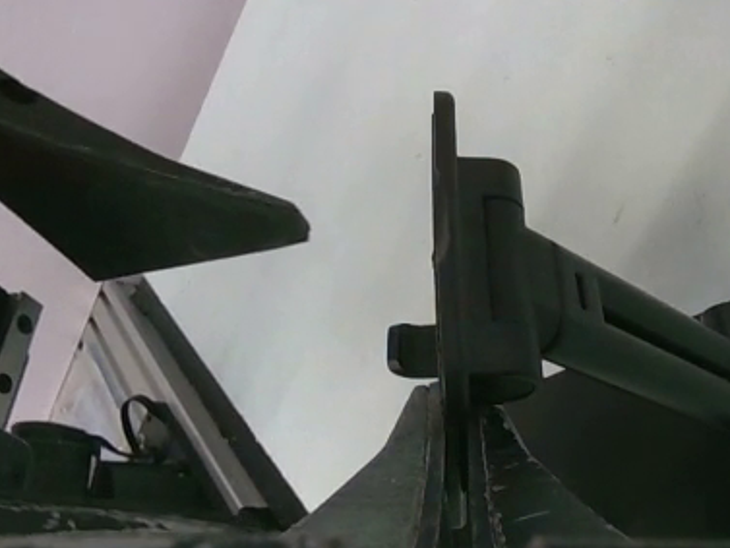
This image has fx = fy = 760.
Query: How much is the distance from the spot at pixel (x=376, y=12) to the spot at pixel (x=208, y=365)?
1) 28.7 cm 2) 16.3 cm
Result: 1) 28.7 cm
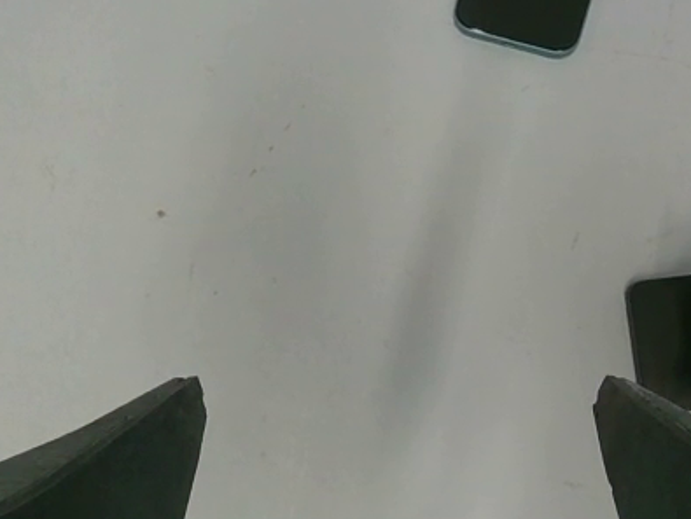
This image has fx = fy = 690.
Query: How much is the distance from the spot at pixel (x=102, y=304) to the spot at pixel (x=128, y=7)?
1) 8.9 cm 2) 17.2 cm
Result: 2) 17.2 cm
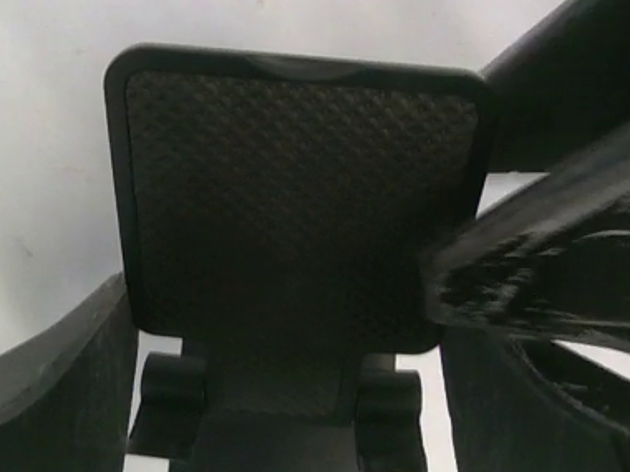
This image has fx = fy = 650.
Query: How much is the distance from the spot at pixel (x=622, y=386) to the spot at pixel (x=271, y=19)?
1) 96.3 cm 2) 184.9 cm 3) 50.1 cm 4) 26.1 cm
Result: 4) 26.1 cm
